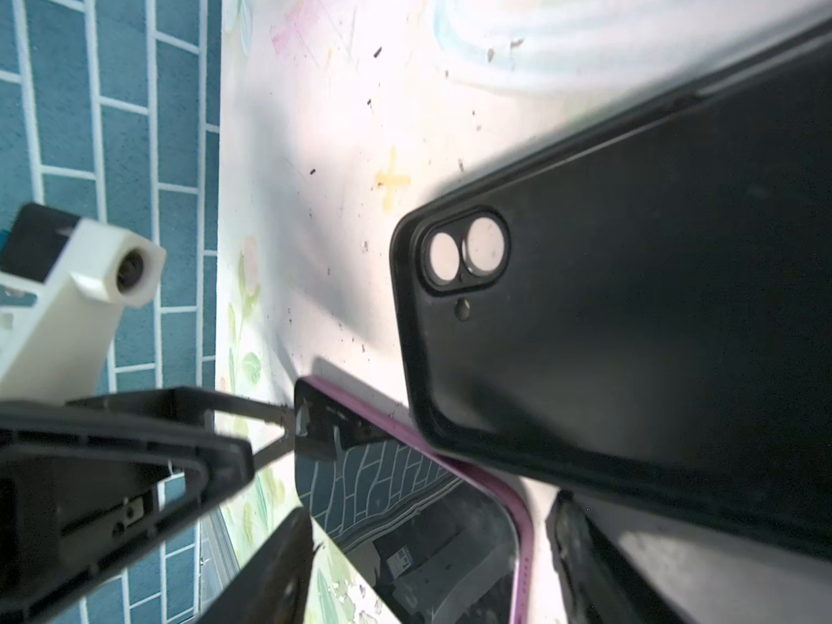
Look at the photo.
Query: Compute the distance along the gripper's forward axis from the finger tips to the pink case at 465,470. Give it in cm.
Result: 2.2 centimetres.
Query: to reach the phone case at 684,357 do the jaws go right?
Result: Yep.
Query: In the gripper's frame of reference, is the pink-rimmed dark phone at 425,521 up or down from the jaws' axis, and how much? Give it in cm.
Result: 3.3 centimetres down.
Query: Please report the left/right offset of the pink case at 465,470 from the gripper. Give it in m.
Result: 0.013 metres to the right.
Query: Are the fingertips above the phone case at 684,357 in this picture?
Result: Nope.
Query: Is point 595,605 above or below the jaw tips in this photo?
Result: Below.
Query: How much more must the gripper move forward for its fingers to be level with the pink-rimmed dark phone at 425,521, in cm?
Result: 2.4 centimetres.
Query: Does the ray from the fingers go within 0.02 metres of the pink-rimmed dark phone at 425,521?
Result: Nope.
